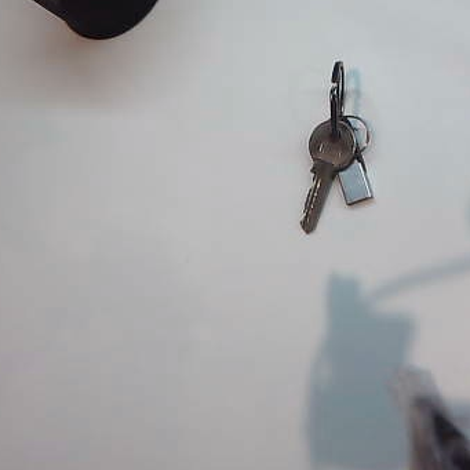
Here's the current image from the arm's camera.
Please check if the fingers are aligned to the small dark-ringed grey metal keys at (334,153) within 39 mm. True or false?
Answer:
false
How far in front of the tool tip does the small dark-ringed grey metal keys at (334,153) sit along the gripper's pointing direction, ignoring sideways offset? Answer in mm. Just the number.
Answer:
189
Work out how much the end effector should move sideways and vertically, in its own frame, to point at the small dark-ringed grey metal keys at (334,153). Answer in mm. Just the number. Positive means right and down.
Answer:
53, 67
